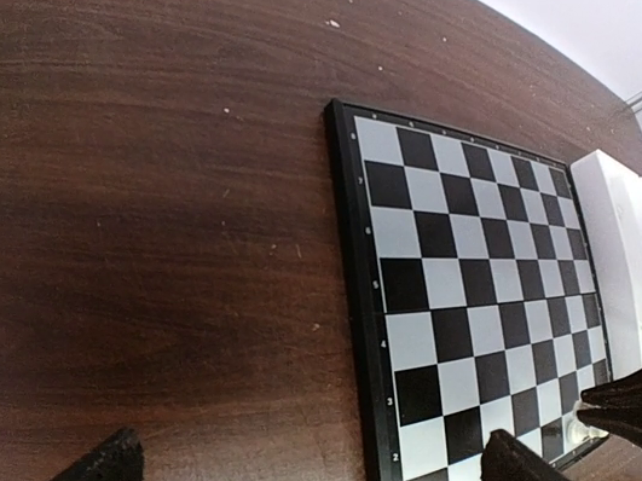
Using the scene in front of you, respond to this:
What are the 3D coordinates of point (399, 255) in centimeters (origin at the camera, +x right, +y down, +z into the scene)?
(4.6, 0.9, 23.8)

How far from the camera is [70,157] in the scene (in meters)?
0.19

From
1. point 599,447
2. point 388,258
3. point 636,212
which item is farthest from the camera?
point 636,212

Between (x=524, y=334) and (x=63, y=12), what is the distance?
15.56 inches

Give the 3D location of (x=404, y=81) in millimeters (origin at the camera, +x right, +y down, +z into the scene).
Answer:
(70, -133, 320)

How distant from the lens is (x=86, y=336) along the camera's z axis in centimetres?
16.6

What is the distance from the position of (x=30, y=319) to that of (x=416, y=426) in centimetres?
20.8

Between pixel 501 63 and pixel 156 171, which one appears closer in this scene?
pixel 156 171

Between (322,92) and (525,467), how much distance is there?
0.26m

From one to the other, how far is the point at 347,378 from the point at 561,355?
0.19m

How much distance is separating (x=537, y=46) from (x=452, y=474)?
575 mm

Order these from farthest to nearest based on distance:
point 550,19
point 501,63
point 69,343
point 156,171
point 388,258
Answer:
point 550,19 → point 501,63 → point 388,258 → point 156,171 → point 69,343

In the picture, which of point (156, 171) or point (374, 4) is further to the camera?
point (374, 4)

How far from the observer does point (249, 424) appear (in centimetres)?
18.6

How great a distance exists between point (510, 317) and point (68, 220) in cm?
28.3

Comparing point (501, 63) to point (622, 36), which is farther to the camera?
point (622, 36)

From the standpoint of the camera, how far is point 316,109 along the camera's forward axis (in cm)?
26.8

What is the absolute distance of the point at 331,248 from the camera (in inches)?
9.38

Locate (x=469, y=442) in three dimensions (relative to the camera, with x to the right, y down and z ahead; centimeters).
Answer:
(9.2, 12.3, 21.7)

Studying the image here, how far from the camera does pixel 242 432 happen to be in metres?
0.18

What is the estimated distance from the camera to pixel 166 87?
0.23 meters

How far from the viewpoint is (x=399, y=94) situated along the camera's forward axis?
0.31m

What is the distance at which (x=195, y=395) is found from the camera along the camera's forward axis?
0.590 feet
